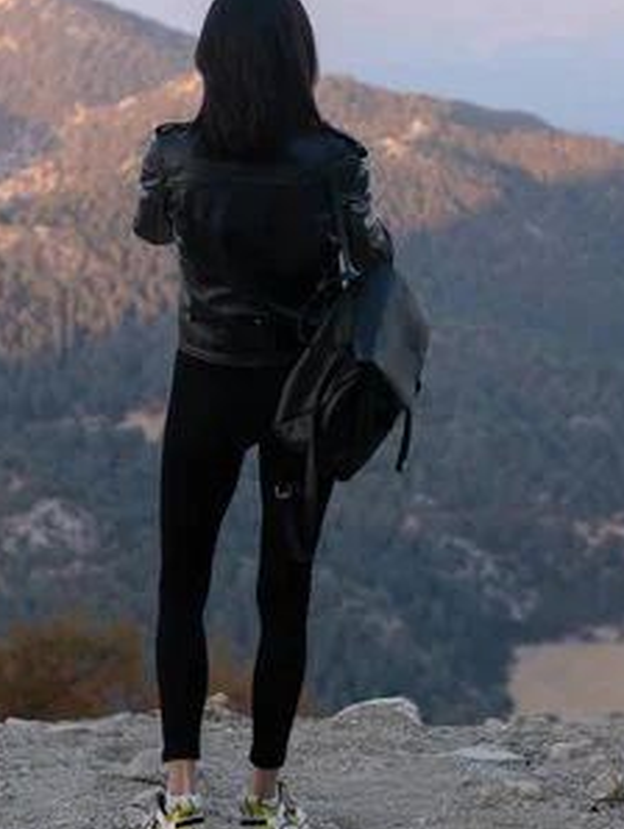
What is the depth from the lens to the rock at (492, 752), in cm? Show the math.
Opposite edges: (454, 753), (522, 756)
True span across the view ≈ 26.5 cm
Span in pixels = √((522 - 454)² + (756 - 753)²) = 68 px
Focal length ≈ 1730 px
Depth = focal length × true span / span in pixels = 1730 × 26.5 / 68 = 674.2 cm
